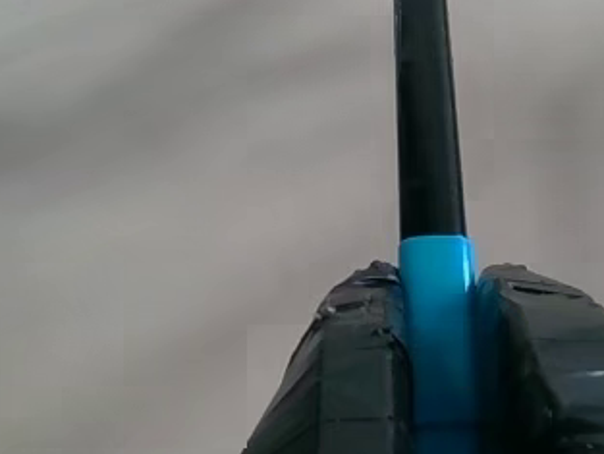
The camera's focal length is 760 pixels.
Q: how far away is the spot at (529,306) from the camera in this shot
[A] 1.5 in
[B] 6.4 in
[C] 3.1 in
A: C
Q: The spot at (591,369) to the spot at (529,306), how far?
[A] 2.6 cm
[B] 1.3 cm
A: B
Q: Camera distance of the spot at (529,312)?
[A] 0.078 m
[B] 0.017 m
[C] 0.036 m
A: A
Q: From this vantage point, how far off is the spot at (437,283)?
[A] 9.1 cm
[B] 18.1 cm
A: A
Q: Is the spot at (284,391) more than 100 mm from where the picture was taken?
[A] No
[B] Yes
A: A
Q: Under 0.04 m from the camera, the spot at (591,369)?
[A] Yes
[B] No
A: B
